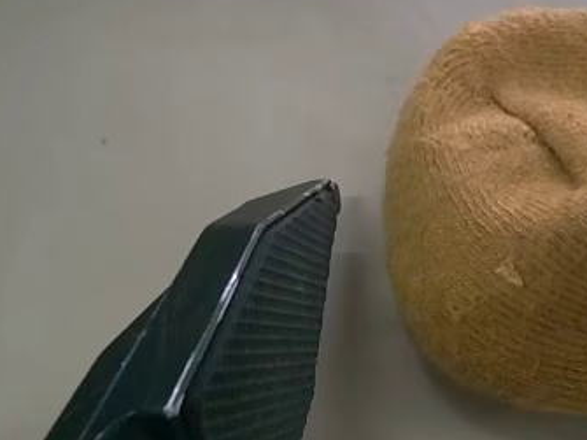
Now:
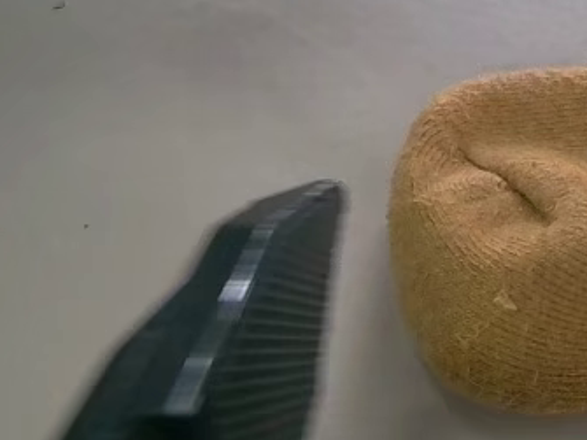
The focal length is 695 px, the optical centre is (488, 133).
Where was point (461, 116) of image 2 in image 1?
[494, 50]
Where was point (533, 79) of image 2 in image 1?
[584, 20]
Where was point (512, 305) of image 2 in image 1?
[517, 279]
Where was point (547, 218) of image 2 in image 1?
[576, 180]
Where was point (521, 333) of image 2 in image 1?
[524, 313]
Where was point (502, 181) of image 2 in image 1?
[529, 131]
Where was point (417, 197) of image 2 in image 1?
[426, 136]
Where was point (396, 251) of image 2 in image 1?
[395, 195]
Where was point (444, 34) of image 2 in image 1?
out of view
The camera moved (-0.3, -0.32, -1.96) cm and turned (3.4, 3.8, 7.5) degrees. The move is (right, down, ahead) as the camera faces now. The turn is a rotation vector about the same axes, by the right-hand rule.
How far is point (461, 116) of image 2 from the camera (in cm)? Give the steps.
Match in image 1: (494, 50)
Lens distortion: small
Without the rotation = (494, 50) rotated by (-3.4, -3.8, -7.5) degrees = (440, 94)
Disparity in y = 94 - 116 = -22 px
Pixels from centre = 94 - 133 = -39 px
Depth = (focal length · move down - pixels from centre · move ahead) / disparity = (695 · (-0.32) - (-39) · (-1.96)) / (-22) = (-222.4 - 76.44) / (-22) = -298.84 / (-22) = 13.6 cm
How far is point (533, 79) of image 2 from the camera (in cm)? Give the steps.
Match in image 1: (584, 20)
Lens distortion: small
Without the rotation = (584, 20) rotated by (-3.4, -3.8, -7.5) degrees = (524, 54)
Disparity in y = 54 - 79 = -25 px
Pixels from centre = 54 - 133 = -79 px
Depth = (focal length · move down - pixels from centre · move ahead) / disparity = (695 · (-0.32) - (-79) · (-1.96)) / (-25) = (-222.4 - 154.84) / (-25) = -377.24 / (-25) = 15.1 cm
